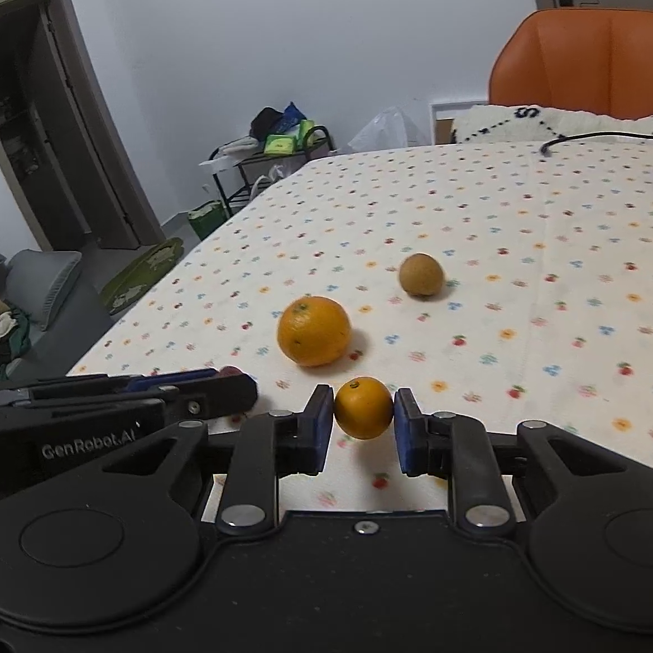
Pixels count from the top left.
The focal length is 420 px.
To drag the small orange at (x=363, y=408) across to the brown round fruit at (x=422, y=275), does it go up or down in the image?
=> up
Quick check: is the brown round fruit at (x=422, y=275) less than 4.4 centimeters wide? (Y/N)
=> Y
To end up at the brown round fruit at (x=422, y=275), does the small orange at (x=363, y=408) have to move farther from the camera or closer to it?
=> farther
